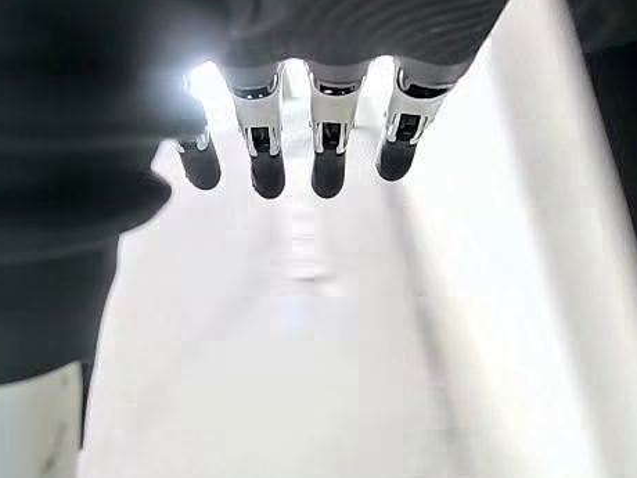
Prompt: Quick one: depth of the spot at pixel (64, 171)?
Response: I'd estimate 0.049 metres.

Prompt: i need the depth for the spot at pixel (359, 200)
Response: Roughly 0.807 metres.

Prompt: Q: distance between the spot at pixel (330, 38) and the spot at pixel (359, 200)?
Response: Approximately 0.729 metres.

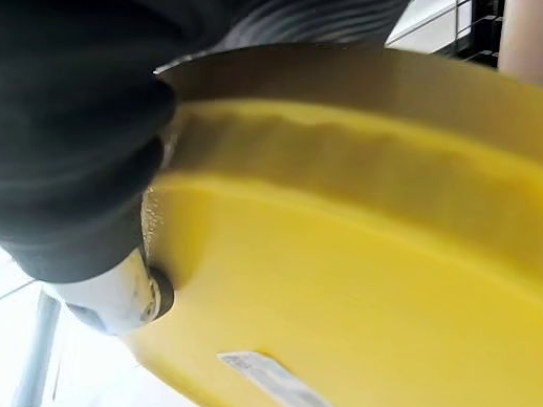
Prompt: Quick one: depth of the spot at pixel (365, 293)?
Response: I'd estimate 0.088 metres.

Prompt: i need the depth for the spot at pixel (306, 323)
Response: Roughly 0.111 metres.

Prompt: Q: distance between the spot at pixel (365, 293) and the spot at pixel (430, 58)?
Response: Approximately 0.054 metres.

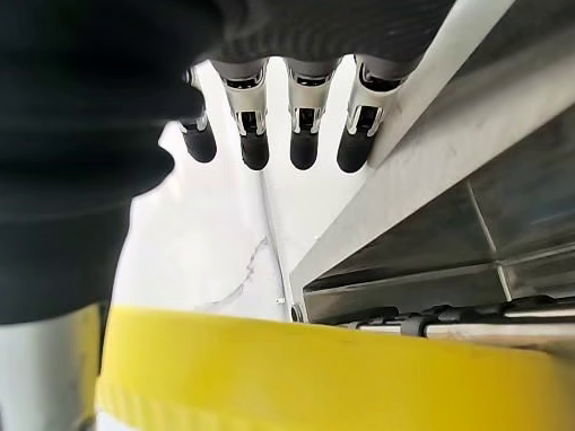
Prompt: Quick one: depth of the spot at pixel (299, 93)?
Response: I'd estimate 0.127 metres.

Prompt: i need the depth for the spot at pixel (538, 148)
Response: Roughly 0.109 metres.

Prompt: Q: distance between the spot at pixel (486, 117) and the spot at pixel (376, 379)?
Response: Approximately 0.063 metres.

